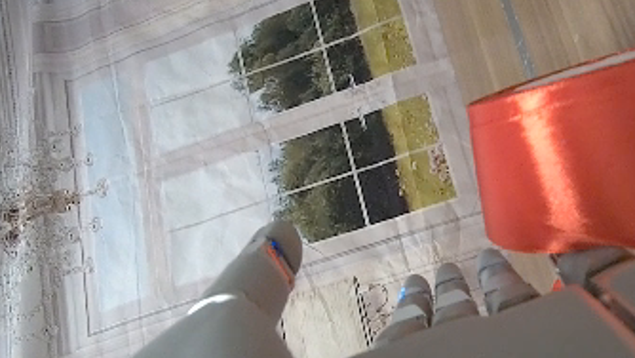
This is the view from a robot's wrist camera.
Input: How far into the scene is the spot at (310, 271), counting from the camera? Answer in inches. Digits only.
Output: 22.4
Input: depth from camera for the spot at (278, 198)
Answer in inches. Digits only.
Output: 24.0
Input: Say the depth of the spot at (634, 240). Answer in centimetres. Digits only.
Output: 9.5
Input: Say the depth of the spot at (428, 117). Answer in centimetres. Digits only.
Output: 58.5
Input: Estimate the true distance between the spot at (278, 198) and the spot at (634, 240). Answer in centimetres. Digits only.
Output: 53.1
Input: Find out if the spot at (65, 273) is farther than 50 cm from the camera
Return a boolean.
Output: True
